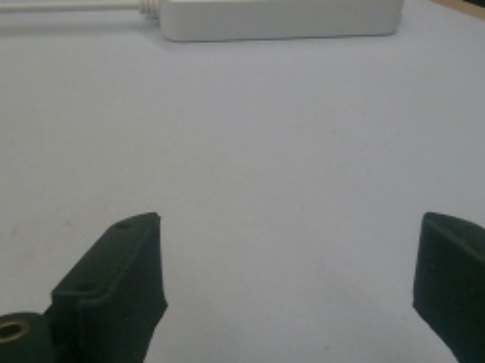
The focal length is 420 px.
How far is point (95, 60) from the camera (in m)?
0.299
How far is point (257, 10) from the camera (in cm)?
32.1
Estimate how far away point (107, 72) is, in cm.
28.8
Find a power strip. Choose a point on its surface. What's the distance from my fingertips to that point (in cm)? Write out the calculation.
Where the fingertips would meet: at (276, 238), depth ≈ 11.2 cm
Power strip: at (211, 10), depth ≈ 31.5 cm
Ahead = object depth - fingertip depth = 31.5 - 11.2 = 20.3 cm
Right of the fingertips ≈ -3.2 cm
Down from the fingertips ≈ -15.9 cm
Straight-line distance = √(ahead² + right² + down²) = √(20.3² + (-3.2)² + (-15.9)²) = 26.0 cm
